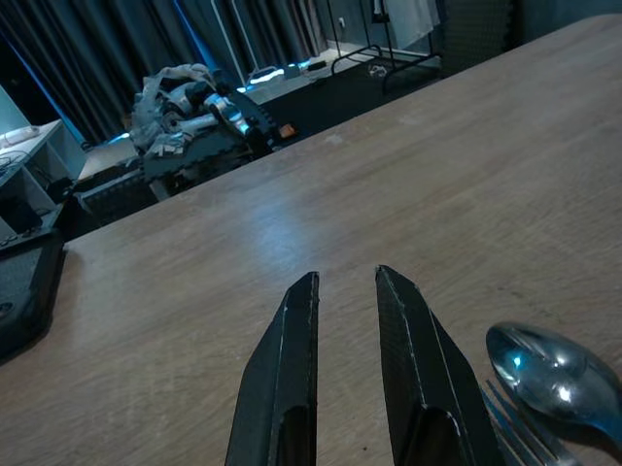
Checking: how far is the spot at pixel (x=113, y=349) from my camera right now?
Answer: 12.7 inches
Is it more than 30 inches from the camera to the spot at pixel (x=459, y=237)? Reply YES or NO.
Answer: NO
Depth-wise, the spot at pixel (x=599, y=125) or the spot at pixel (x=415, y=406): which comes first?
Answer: the spot at pixel (x=415, y=406)
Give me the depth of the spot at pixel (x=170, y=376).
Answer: 11.0 inches
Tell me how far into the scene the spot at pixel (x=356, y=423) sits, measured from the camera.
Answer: 8.2 inches
